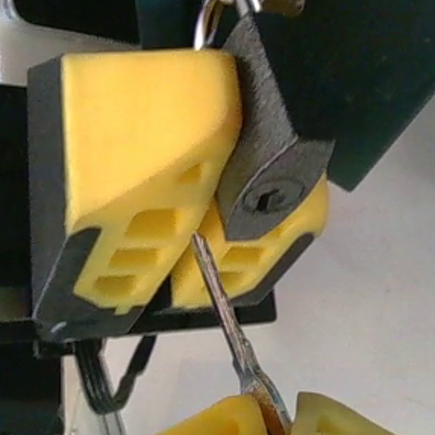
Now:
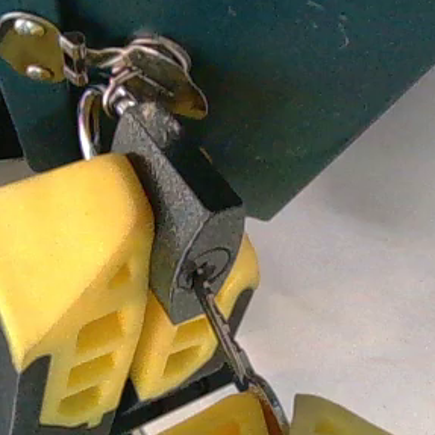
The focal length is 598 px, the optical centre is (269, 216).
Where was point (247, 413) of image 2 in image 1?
on the gripper
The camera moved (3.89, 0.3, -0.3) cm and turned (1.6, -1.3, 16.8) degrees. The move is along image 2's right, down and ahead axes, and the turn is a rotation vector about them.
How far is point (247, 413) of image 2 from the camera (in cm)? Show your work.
Match in image 1: it moves with the camera, so can't triangulate
Depth: about 8.5 cm
